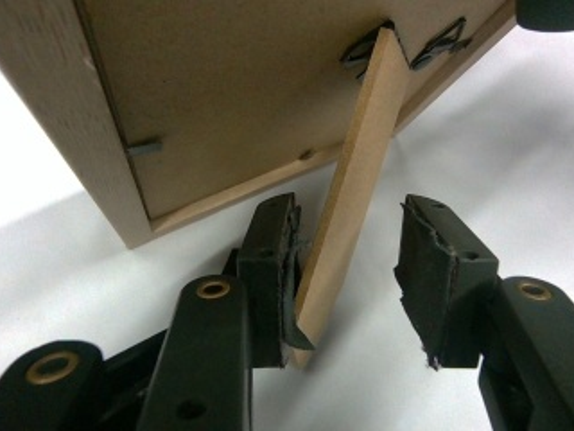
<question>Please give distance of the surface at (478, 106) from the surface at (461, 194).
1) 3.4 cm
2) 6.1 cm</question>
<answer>2</answer>
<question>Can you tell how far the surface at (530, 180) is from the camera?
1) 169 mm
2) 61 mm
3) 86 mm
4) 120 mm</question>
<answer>1</answer>
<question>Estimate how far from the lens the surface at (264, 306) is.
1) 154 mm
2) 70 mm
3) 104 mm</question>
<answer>2</answer>
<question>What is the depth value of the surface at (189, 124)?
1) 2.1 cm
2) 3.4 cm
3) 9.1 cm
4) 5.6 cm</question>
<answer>3</answer>
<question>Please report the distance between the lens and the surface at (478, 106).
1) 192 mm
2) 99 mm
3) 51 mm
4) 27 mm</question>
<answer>1</answer>
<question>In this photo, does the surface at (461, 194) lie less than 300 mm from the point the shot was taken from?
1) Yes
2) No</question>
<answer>1</answer>
